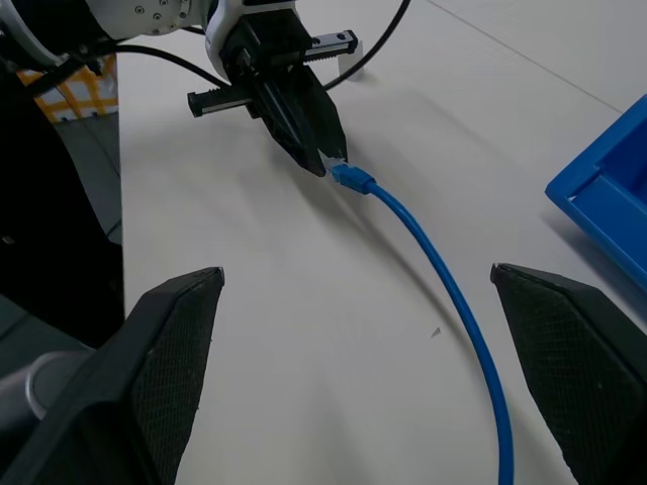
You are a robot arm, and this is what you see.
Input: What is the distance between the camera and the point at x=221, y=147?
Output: 33.2 centimetres
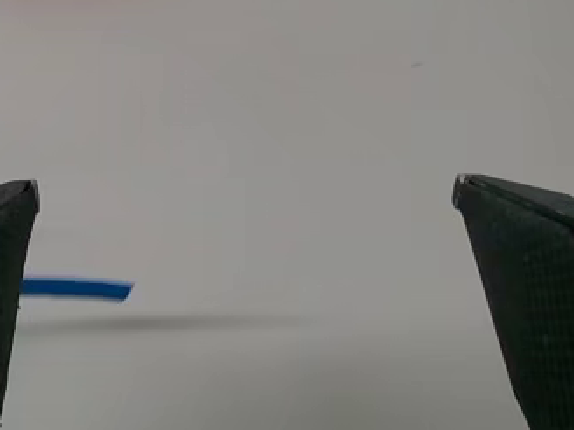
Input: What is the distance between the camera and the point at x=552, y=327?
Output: 8.5 centimetres
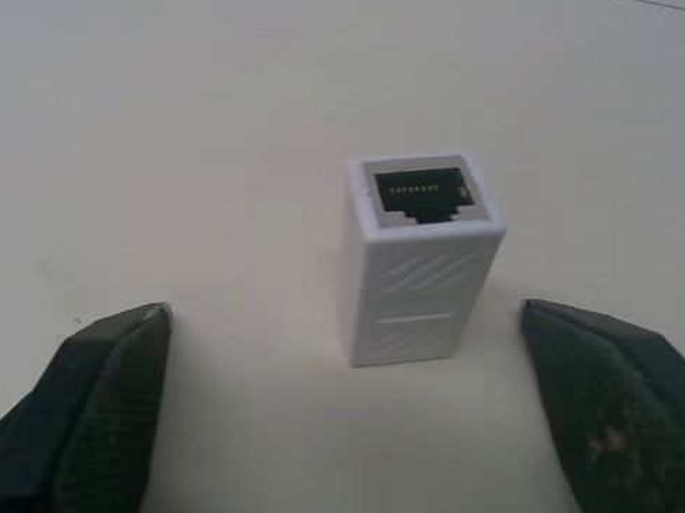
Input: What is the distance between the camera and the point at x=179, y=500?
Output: 7.9 centimetres
